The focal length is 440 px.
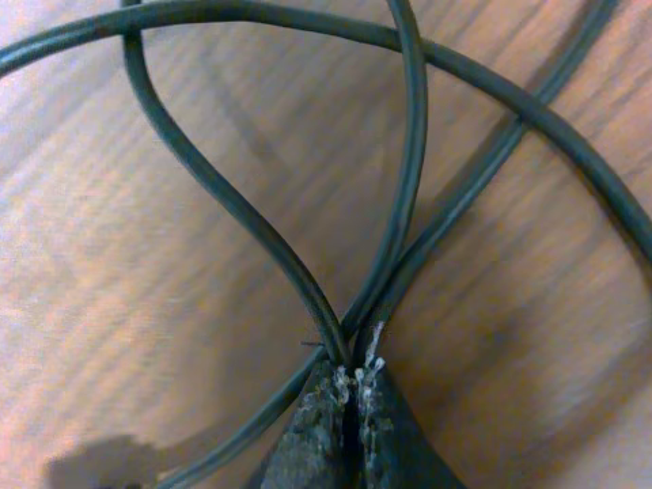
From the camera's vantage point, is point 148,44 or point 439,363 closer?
point 439,363

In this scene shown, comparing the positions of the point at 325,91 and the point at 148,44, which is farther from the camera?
the point at 148,44

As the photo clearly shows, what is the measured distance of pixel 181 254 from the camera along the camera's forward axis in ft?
0.404

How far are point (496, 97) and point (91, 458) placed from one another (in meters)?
0.140

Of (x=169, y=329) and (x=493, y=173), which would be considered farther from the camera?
(x=169, y=329)

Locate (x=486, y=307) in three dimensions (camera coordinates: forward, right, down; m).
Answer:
(0.096, 0.036, 0.014)

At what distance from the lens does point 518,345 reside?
0.304 ft

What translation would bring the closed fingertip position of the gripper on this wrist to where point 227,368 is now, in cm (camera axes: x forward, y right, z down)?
(1.8, -2.9, -0.3)

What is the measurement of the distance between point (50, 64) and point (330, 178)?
0.369ft

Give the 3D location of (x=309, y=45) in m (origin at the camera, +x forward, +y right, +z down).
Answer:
(0.122, -0.005, -0.055)

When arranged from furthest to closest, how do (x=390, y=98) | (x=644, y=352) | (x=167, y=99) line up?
(x=167, y=99)
(x=390, y=98)
(x=644, y=352)

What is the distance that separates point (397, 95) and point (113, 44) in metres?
0.098

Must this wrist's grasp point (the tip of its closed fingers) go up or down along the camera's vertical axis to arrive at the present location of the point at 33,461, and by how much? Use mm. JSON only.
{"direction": "down", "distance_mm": 27}

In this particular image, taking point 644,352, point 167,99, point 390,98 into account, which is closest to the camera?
point 644,352

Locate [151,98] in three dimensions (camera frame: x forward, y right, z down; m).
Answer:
(0.131, -0.051, -0.043)

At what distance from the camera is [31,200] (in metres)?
0.145

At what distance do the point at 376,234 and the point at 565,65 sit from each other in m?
0.058

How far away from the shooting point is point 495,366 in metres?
0.093

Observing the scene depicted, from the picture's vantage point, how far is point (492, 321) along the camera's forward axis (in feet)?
0.313

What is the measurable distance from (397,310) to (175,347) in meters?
0.060

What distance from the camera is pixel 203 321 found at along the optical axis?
118 mm

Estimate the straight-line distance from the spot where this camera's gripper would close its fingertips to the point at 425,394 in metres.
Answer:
0.019

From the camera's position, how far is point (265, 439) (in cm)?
10.6

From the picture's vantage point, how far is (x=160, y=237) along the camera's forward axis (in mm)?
126

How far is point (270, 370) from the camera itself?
0.359 feet

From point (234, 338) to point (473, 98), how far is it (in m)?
0.084

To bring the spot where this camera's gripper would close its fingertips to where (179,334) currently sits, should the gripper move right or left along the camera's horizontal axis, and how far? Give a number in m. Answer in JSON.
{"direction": "left", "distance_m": 0.042}
